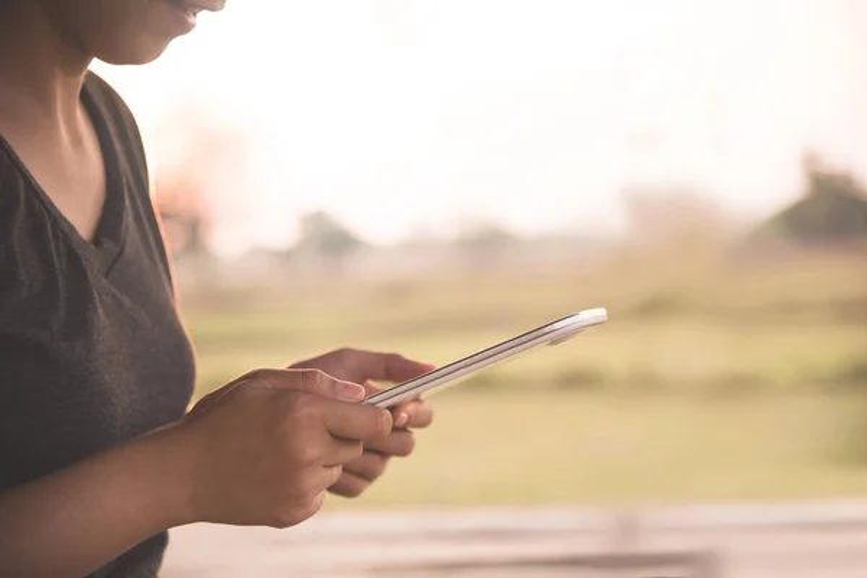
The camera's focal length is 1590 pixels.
Prompt: What distance is the white tablet from the camera at (centimeters)?
Response: approx. 88.9 cm

